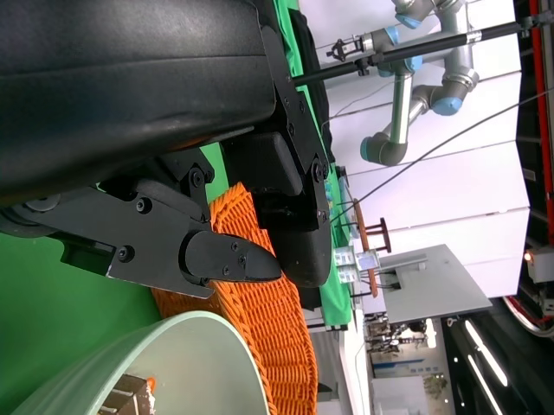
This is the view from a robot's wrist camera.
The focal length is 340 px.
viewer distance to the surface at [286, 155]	5 in.
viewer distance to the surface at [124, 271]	4 in.
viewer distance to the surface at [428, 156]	81 in.
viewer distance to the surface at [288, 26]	35 in.
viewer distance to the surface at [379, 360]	218 in.
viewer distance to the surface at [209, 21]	3 in.
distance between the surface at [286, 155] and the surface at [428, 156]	85 in.
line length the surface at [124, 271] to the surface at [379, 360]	244 in.
